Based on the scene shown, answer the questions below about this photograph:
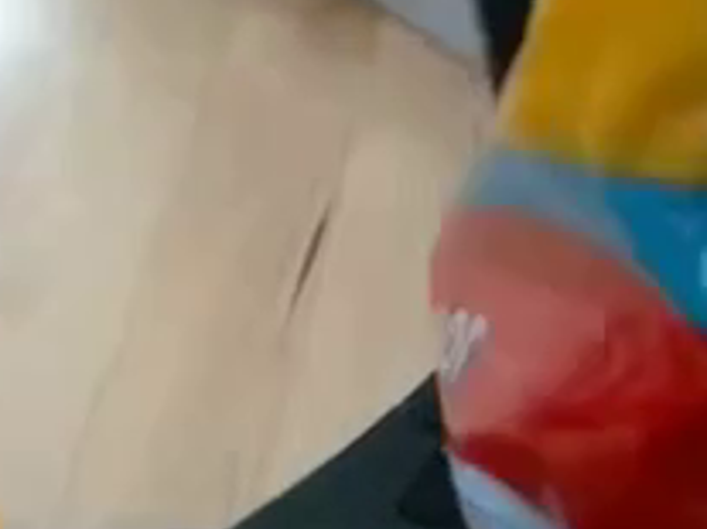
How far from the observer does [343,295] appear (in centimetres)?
27.8

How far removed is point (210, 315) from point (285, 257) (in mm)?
22

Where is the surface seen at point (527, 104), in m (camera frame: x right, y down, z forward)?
(0.010, -0.009, 0.061)

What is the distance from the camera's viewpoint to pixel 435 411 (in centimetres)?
7.6

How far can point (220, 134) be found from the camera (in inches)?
12.57

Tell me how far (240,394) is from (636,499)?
218 mm

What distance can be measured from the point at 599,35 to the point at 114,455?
0.758ft

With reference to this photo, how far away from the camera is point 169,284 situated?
0.966 feet

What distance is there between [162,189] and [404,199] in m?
0.067

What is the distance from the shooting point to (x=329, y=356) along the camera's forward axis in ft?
0.886

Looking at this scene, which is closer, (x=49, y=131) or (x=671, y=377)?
(x=671, y=377)

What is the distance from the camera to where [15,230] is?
318 millimetres

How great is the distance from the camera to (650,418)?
0.055 meters

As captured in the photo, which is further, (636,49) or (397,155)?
(397,155)

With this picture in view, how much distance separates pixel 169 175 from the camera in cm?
31.6

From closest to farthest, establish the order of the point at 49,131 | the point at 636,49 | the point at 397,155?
the point at 636,49 < the point at 397,155 < the point at 49,131

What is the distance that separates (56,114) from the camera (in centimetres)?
34.0

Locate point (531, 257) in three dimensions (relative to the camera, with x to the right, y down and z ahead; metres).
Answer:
(0.010, 0.000, 0.061)

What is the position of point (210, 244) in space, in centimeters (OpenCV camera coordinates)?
(-3.5, -0.6, 29.8)

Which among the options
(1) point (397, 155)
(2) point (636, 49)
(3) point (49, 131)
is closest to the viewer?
(2) point (636, 49)

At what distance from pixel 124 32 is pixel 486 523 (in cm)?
31.2

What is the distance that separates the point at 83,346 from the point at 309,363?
0.057 metres
